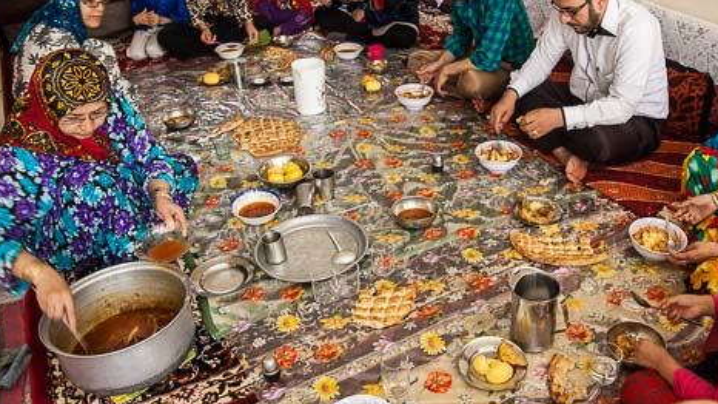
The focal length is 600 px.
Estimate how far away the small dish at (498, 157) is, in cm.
301.2
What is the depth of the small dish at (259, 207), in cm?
266.3
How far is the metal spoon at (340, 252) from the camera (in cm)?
229.3
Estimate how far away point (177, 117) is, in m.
3.587
